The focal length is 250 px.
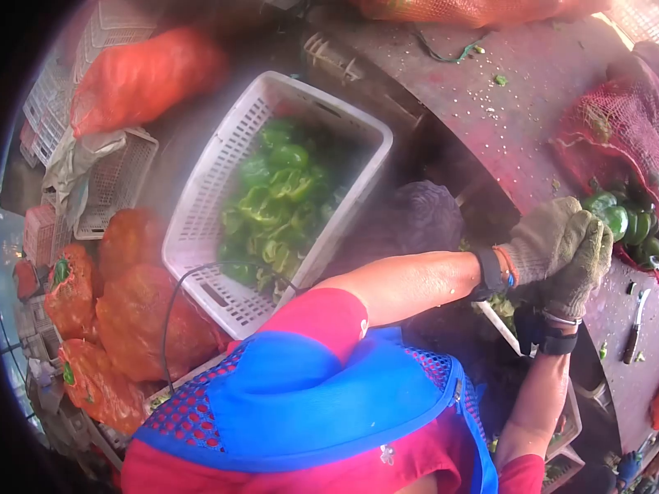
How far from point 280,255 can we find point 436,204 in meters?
0.44

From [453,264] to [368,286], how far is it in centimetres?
8.9

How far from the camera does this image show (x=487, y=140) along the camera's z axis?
29.6 cm

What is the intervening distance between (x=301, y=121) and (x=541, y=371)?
2.351 feet

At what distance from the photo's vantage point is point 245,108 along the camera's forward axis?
1.590ft

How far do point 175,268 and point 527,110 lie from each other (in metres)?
0.78

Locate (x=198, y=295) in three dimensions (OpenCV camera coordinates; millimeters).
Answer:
(-297, 103, 506)

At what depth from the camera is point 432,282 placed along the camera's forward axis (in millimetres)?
229

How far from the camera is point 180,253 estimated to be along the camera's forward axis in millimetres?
557

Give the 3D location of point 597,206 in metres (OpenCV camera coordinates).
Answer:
(0.374, -0.065, 0.202)

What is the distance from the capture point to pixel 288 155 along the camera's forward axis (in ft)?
1.74

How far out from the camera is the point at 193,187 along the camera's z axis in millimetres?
510

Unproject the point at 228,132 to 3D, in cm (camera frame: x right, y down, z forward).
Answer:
(-23.4, -24.9, 49.0)

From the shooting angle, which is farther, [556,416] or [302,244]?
[302,244]

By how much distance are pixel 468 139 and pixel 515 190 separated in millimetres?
104

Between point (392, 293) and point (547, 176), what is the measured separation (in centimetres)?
31.4

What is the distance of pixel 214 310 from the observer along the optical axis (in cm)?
50.4

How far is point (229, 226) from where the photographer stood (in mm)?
633

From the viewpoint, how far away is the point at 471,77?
29.2 cm
